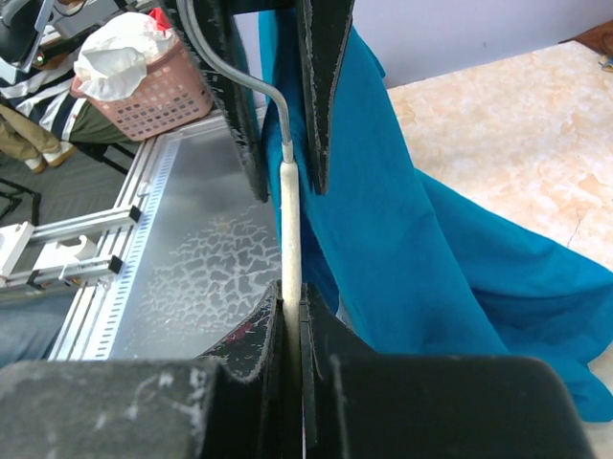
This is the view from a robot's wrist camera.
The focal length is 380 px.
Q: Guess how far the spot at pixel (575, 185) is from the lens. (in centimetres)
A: I'd estimate 50.2 cm.
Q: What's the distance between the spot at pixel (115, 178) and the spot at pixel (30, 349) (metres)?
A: Close to 1.955 m.
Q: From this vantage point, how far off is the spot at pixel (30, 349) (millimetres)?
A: About 730 mm.
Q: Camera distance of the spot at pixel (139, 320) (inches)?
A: Approximately 23.9 in.
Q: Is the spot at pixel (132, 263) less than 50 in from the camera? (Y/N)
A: Y
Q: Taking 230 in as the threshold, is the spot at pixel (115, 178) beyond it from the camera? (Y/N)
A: N
